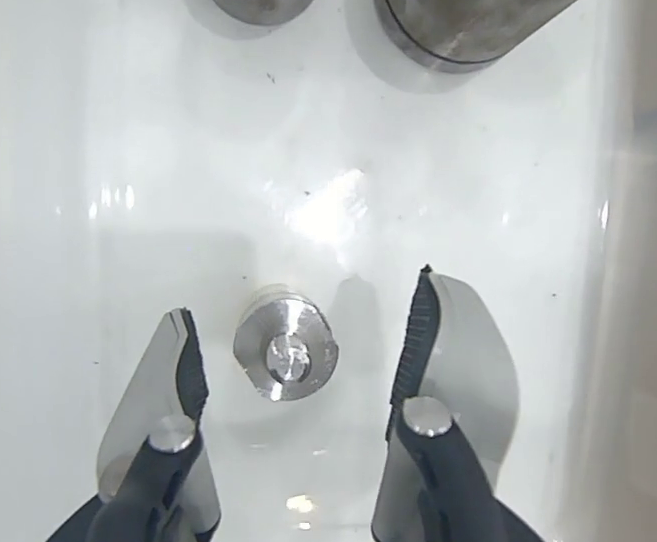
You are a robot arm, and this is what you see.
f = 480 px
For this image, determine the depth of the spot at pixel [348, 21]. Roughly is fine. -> 6 inches
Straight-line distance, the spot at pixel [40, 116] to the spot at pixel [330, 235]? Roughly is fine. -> 4 inches
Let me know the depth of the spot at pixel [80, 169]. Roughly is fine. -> 6 inches
